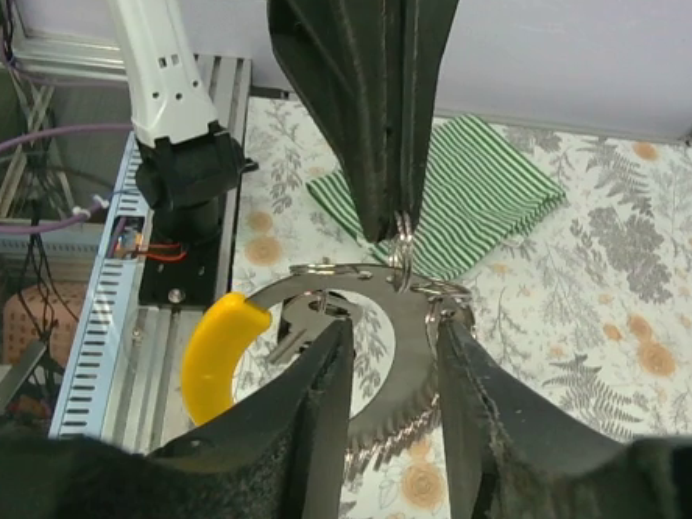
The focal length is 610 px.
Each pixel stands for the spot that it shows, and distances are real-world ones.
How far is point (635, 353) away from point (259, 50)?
0.615 meters

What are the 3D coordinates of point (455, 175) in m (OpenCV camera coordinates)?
(0.139, -0.106, 0.761)

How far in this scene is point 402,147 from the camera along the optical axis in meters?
0.156

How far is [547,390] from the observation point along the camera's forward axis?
61.1 cm

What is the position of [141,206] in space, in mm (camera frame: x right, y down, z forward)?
(-220, -57, 678)

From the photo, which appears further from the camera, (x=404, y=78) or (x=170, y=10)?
(x=170, y=10)

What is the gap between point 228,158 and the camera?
1.838 ft

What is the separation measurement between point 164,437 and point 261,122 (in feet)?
1.356

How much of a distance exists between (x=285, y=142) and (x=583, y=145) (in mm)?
428

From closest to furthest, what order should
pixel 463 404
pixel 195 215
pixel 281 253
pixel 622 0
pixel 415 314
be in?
pixel 463 404, pixel 415 314, pixel 195 215, pixel 281 253, pixel 622 0

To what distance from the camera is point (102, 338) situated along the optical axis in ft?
1.903

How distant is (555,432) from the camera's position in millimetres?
78

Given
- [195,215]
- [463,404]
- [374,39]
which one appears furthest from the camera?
[195,215]

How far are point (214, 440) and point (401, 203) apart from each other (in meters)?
0.095

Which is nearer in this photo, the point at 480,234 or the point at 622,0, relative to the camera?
the point at 480,234

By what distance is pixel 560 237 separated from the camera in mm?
741

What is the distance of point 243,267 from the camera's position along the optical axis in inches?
25.62

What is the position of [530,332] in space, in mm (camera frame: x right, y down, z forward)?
(201, 80, 650)

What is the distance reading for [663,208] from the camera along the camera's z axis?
0.802 meters

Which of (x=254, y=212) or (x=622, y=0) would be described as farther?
(x=622, y=0)

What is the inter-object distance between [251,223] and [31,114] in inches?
12.21

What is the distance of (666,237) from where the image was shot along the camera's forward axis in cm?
76.9

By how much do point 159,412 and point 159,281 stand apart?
13.4cm
